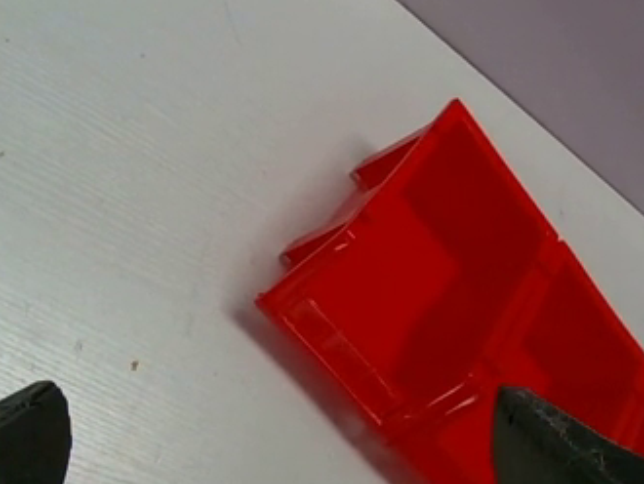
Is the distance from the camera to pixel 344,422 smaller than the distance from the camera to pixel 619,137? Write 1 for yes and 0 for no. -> 1
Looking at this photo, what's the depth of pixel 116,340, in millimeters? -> 402
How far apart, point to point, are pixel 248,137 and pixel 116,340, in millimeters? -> 160
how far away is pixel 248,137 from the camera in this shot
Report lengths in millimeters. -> 490
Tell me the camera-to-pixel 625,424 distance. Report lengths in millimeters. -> 512
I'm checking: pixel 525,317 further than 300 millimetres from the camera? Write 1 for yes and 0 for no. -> 1
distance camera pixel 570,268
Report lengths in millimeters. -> 520
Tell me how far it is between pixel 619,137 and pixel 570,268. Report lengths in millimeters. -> 200
